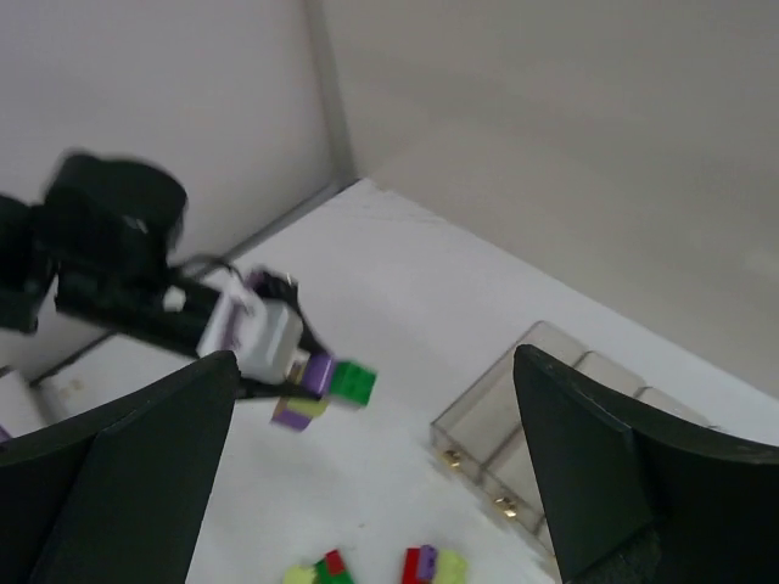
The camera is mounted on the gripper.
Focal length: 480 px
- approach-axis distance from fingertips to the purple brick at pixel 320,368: 13 cm
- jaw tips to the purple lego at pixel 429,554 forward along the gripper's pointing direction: 3 cm
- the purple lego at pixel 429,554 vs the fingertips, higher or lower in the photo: lower
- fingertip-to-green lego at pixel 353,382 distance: 26 cm
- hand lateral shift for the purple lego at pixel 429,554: right by 4 cm
